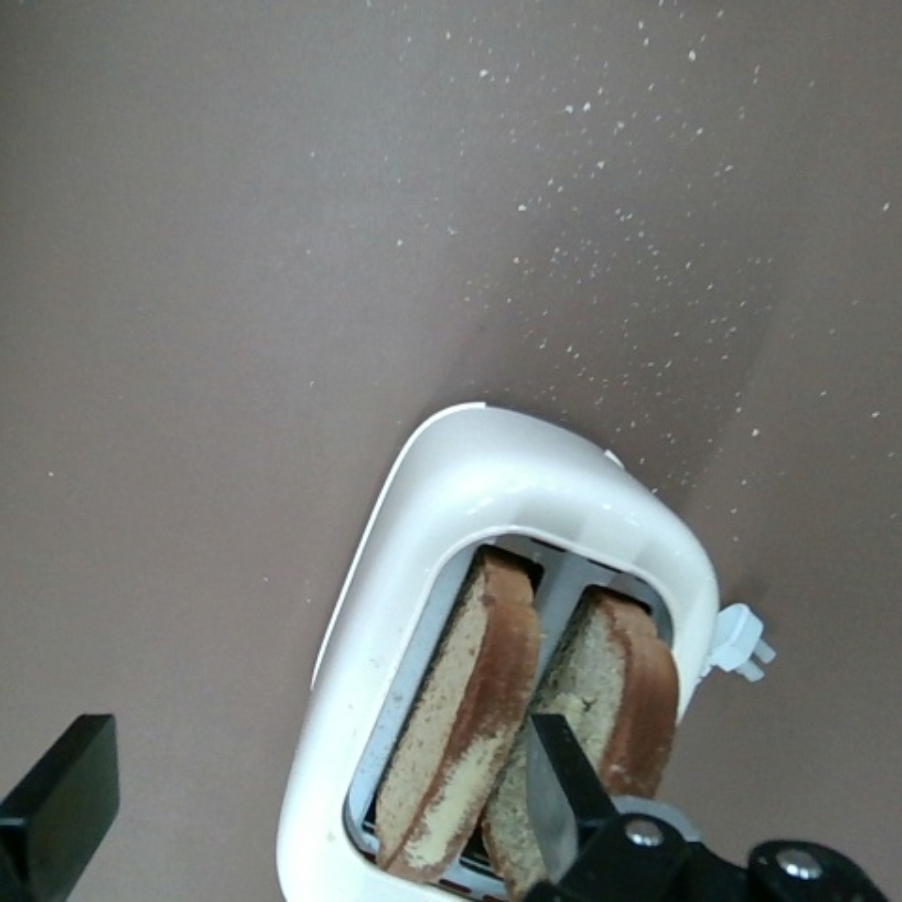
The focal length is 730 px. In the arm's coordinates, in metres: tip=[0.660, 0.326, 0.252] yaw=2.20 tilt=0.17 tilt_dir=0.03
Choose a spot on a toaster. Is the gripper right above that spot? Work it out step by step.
Toaster: at (517, 478)
Going straight down, the gripper lands at: (376, 535)
Error right in the picture ≈ 0.052 m
Error up in the picture ≈ 0.033 m
Picture right, in the arm's axes = (cos(yaw), sin(yaw)) = (cos(2.20), sin(2.20)) = (-0.589, 0.808)
Picture up, in the arm's axes = (-sin(yaw), cos(yaw)) = (-0.808, -0.589)
Move = error right · picture right + error up · picture up = 0.052 · (-0.589, 0.808) + 0.033 · (-0.808, -0.589) = (-0.057, 0.023) m
Target = tip + move = (0.660, 0.326) + (-0.057, 0.023) = (0.603, 0.349) m
Distance to move = √((-0.057)² + 0.023²) = 0.061 m
Lined up (within 0.02 m)? 0.061 ≥ 0.02, so no
